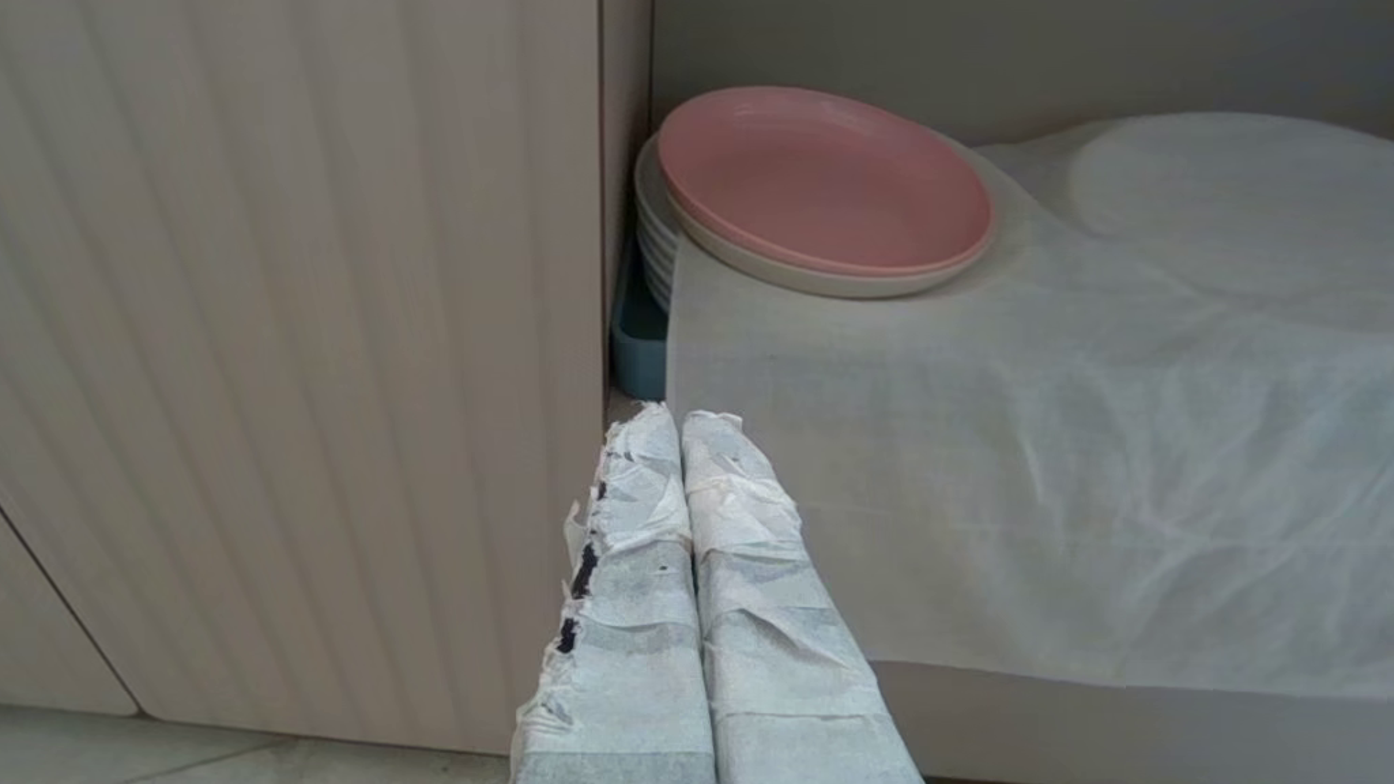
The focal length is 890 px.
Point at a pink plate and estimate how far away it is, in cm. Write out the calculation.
Position in the image: (824, 183)
Endpoints: (658, 143), (992, 223)
Apparent size = √((992 − 658)² + (223 − 143)²) = 343 px
True size ≈ 19.5 cm
Distance = focal length × true size ÷ apparent size = 890 × 19.5 ÷ 343 = 50.6 cm
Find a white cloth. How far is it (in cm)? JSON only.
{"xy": [1121, 448], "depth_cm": 47.0}
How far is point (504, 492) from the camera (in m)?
0.521
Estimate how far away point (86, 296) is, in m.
0.446
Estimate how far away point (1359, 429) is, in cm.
45.6
